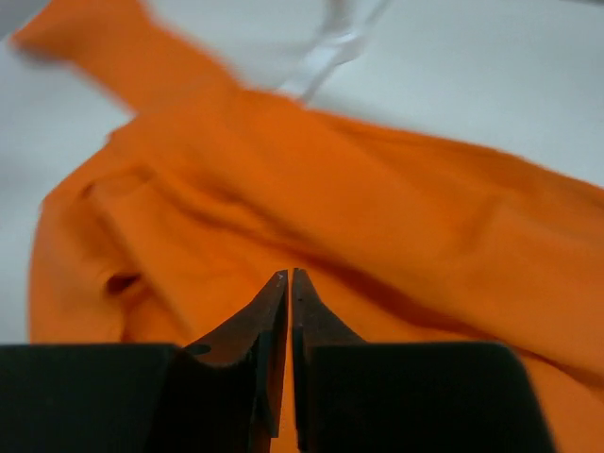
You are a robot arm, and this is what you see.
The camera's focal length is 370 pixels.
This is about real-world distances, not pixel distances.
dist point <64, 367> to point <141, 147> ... 38.3 cm
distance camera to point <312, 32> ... 46.6 cm
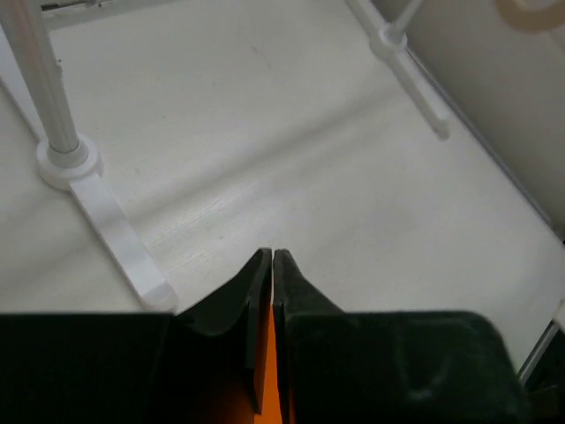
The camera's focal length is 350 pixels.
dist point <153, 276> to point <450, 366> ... 34.1 cm
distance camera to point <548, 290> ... 52.9 cm
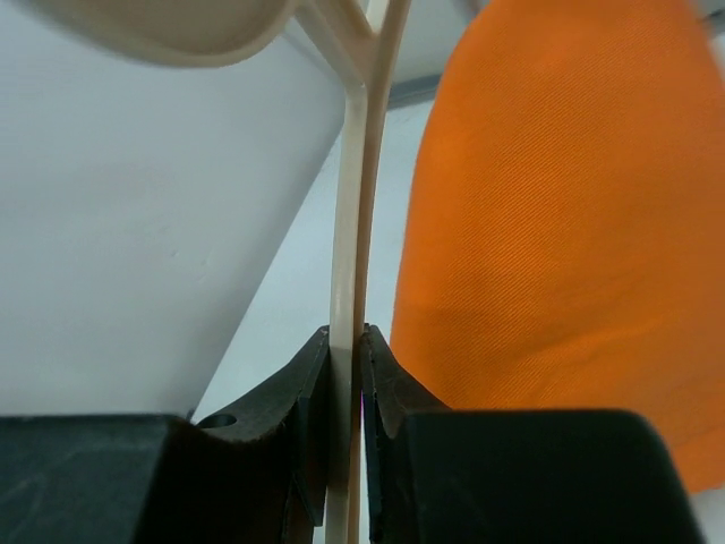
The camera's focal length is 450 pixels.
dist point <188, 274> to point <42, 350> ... 25.1 cm
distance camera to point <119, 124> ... 70.1 cm
